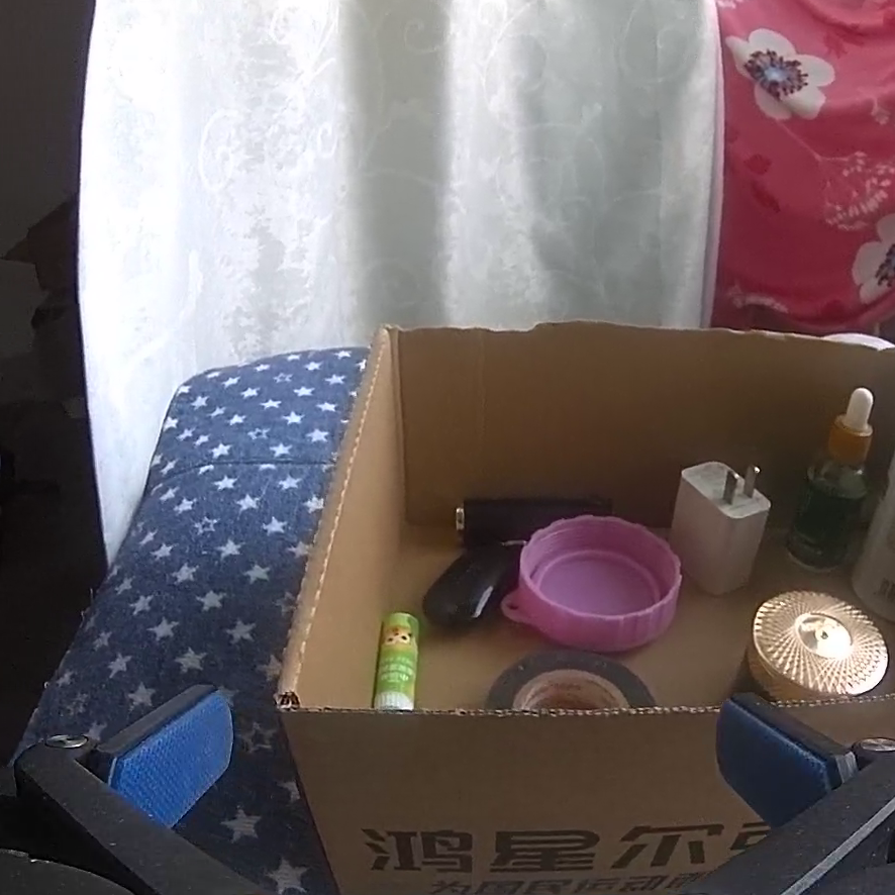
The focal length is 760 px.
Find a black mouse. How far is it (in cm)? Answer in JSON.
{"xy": [466, 588], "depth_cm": 33.7}
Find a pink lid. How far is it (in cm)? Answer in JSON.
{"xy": [597, 585], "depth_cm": 34.4}
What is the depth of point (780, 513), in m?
0.385
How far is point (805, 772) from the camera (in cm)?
9.7
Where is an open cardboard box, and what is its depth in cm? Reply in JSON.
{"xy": [501, 804], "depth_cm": 18.9}
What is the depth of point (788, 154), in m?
1.243
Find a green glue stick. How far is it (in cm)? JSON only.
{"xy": [395, 659], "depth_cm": 30.1}
